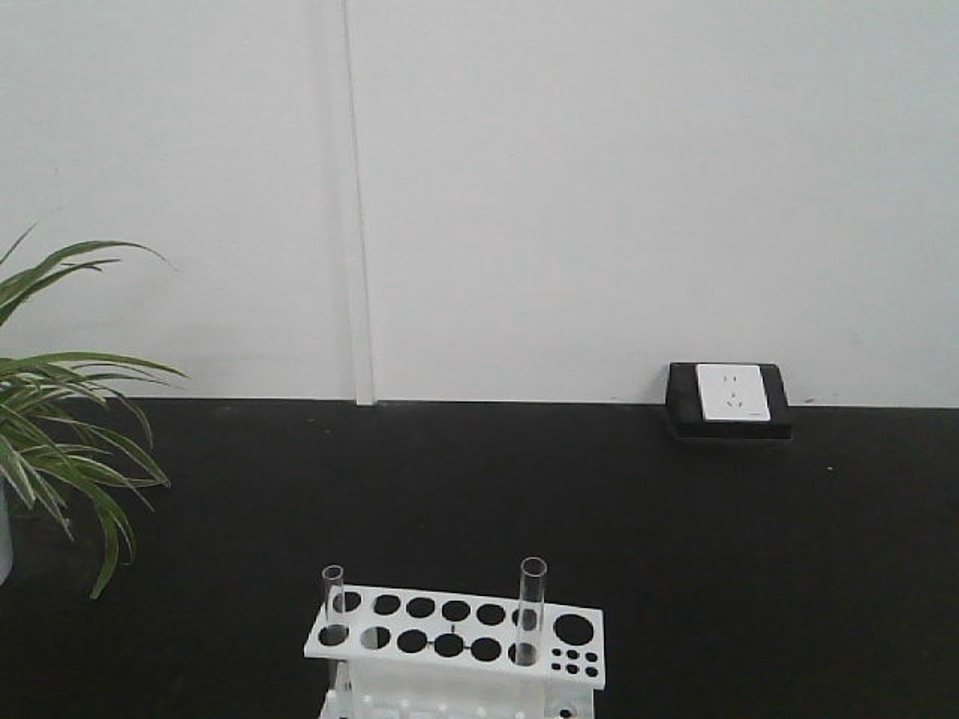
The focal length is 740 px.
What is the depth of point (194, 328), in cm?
104.9
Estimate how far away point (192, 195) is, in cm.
96.7
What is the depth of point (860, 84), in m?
0.882
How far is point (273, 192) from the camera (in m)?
0.957
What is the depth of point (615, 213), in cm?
95.1
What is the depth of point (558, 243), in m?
0.968
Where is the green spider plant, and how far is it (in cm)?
(60, 411), 80.4 cm
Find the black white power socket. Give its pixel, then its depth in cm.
(706, 400), 98.7 cm
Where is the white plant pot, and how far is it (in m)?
(5, 489), 0.702 m
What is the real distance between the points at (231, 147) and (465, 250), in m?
0.325
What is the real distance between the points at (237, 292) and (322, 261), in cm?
13.2
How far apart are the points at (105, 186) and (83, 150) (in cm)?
4.9
